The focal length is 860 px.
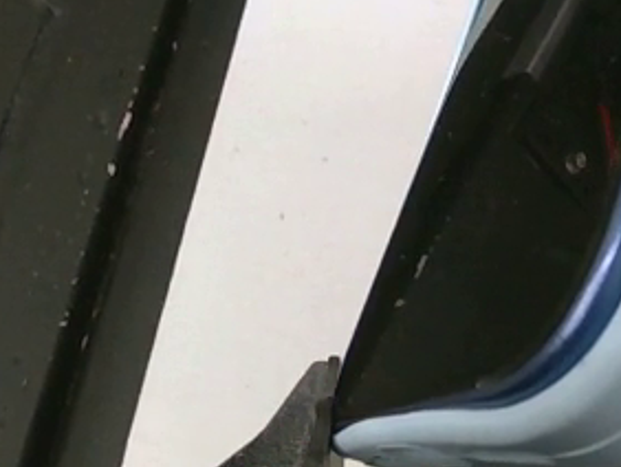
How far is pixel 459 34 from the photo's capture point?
430 millimetres

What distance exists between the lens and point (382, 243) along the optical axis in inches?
15.12

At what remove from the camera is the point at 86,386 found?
377 mm

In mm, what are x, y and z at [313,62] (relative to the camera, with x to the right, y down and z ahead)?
(3, -84, 434)

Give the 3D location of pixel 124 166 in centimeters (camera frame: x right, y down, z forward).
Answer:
(-8.8, -3.1, 42.3)

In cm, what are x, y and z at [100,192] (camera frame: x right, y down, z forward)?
(-9.7, -1.8, 41.2)

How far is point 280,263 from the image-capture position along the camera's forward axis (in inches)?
15.23

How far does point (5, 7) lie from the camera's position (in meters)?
0.47

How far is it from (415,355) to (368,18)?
35.9 centimetres

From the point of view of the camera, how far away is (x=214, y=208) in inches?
15.92

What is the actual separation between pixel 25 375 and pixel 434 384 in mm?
308

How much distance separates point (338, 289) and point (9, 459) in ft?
0.50

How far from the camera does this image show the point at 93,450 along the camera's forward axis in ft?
1.19

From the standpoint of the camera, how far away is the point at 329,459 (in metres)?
0.11

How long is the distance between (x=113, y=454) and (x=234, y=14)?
0.763 feet

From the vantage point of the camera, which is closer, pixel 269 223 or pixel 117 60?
pixel 269 223

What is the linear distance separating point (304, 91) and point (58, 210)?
129mm

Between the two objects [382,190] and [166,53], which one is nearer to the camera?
[382,190]

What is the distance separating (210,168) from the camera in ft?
1.36

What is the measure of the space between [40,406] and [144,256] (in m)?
0.08
